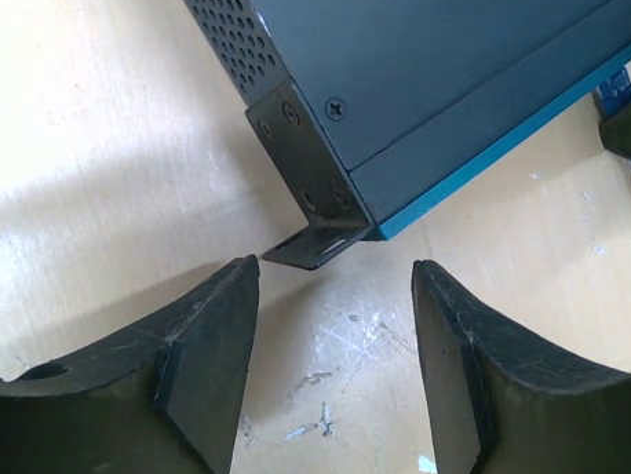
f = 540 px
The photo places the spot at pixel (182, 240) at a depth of 16 centimetres.
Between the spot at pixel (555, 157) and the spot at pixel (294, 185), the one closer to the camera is the spot at pixel (294, 185).
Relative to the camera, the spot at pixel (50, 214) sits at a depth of 15 centimetres.
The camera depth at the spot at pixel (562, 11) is 15 centimetres.
